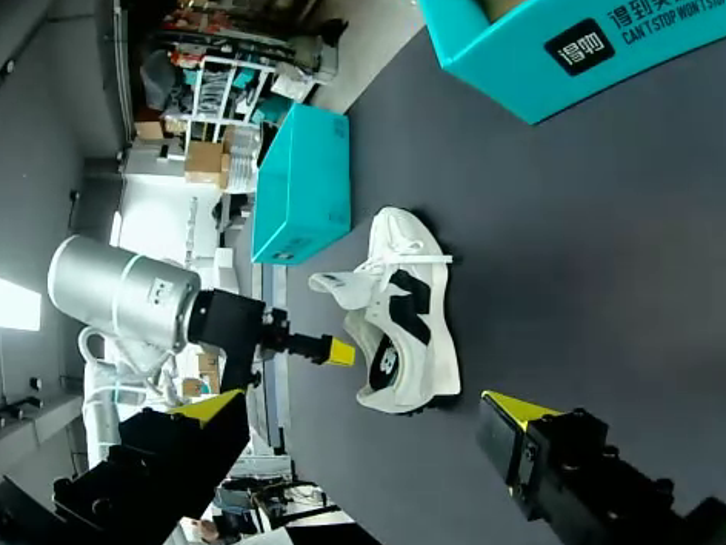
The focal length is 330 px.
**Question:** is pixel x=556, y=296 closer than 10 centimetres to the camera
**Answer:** no

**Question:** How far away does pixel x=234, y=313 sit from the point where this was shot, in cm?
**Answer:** 31.3

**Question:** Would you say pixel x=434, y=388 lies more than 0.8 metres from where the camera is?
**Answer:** no

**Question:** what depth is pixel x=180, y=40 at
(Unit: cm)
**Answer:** 220.8

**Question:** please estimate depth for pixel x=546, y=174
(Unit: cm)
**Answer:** 29.0

